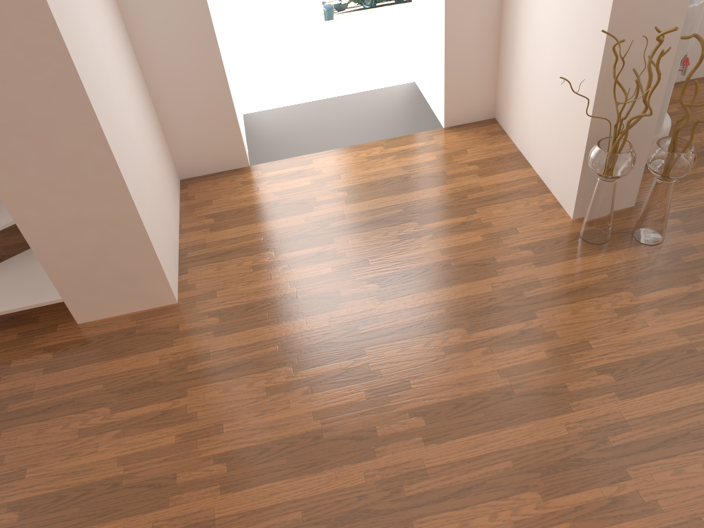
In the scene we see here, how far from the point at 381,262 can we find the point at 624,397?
50.9 inches

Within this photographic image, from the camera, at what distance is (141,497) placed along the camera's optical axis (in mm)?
2326

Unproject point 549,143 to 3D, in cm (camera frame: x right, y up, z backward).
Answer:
(107, 66, -331)

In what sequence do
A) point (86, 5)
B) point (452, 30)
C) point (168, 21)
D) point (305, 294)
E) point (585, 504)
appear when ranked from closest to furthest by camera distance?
1. point (585, 504)
2. point (86, 5)
3. point (305, 294)
4. point (168, 21)
5. point (452, 30)

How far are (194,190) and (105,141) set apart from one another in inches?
53.5

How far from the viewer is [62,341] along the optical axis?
2.97m

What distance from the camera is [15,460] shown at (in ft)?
8.20

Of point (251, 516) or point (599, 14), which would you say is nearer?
point (251, 516)

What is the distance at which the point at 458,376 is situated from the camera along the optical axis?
102 inches

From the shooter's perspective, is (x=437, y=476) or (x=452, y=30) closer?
(x=437, y=476)

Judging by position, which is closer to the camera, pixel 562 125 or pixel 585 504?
pixel 585 504

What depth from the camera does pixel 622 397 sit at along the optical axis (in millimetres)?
2430

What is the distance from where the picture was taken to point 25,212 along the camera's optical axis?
2.57 metres

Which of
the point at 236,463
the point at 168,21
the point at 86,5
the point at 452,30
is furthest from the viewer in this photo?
the point at 452,30

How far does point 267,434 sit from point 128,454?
57cm

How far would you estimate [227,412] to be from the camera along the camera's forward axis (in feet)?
8.42

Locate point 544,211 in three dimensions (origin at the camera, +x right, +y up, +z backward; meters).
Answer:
(1.05, 0.29, -3.31)

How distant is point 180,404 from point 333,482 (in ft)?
2.54

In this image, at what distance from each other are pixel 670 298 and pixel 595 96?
979 mm

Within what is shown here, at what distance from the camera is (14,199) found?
8.28 ft

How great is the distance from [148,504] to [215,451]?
306 mm

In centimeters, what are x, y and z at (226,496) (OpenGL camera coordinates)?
(-47, -87, -229)

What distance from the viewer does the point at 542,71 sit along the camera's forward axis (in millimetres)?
3223
